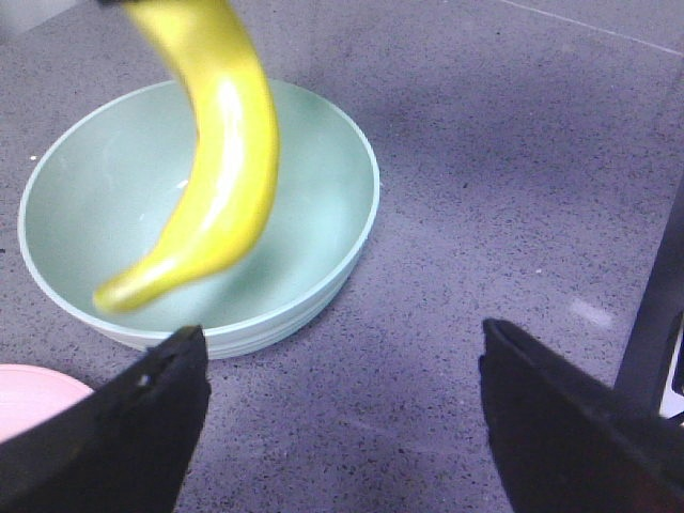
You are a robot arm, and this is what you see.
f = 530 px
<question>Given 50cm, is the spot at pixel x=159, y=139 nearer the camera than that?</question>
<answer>yep</answer>
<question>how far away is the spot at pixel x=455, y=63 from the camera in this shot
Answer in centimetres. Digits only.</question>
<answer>53.0</answer>
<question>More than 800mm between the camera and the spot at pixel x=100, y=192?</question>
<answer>nope</answer>
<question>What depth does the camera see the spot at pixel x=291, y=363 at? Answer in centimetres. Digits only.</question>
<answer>33.2</answer>
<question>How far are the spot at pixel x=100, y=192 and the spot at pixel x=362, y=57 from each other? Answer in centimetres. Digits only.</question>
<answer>30.3</answer>
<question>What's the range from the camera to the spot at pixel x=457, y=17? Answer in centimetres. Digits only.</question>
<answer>58.0</answer>
